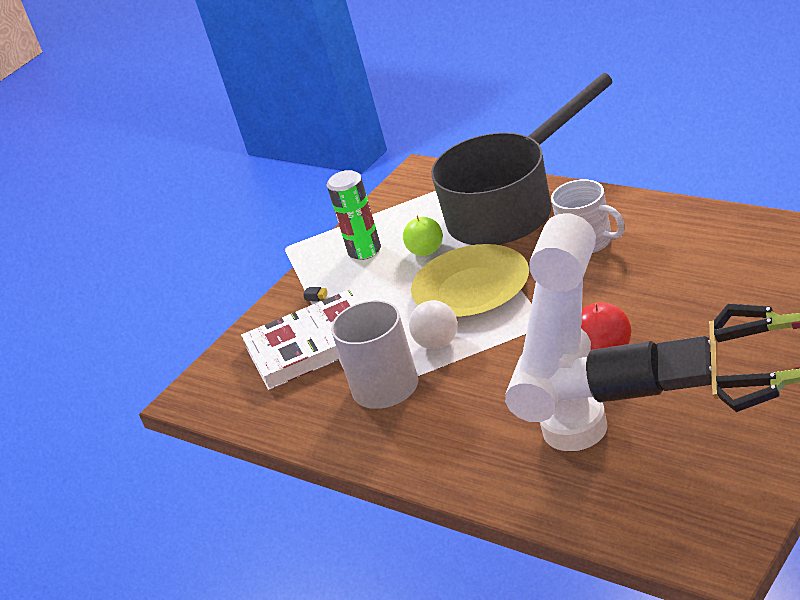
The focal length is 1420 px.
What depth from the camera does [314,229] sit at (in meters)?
3.527

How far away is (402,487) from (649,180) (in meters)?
1.786

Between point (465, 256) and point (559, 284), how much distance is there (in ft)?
1.728

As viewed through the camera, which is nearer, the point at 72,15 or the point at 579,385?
the point at 579,385

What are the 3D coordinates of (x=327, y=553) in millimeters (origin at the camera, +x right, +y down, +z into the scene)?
(-133, 465, 2605)

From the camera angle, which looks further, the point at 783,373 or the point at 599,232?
the point at 599,232

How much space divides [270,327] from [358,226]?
215mm

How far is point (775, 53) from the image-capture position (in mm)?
3695

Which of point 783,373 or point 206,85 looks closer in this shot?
point 783,373

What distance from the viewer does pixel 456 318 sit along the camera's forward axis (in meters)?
1.935

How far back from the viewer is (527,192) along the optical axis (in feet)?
6.850

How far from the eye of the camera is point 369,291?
2.101 meters

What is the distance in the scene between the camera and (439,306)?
6.301 feet

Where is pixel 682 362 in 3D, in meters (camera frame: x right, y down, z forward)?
(0.318, 0.070, 1.598)

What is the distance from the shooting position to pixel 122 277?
355.7 cm

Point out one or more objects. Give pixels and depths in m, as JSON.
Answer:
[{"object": "pot", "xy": [498, 170], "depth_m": 2.233}, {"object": "plug", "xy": [315, 293], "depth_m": 2.103}]

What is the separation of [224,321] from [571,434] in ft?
5.597

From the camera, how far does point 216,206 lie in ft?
12.252
